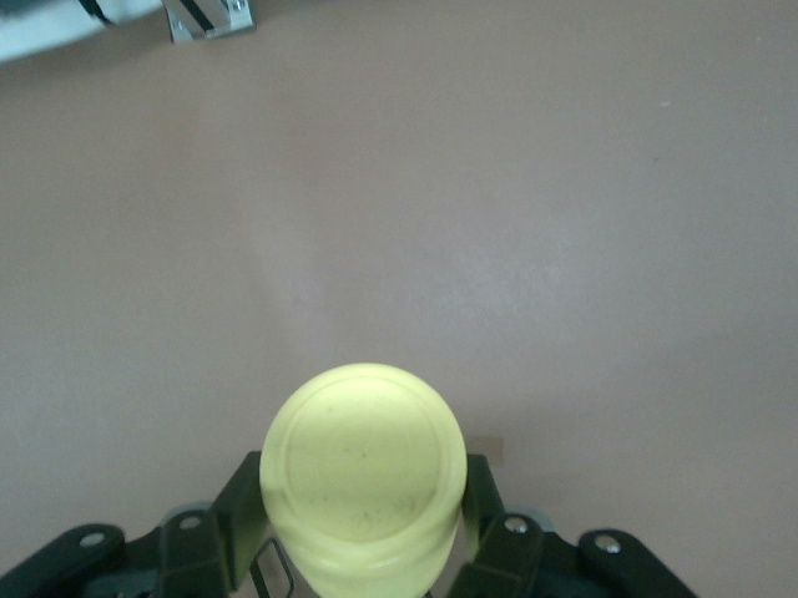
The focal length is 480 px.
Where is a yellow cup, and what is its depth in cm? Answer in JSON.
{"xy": [364, 455], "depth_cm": 12.2}
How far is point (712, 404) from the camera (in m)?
0.375
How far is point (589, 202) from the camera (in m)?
0.401
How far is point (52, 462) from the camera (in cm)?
43.1
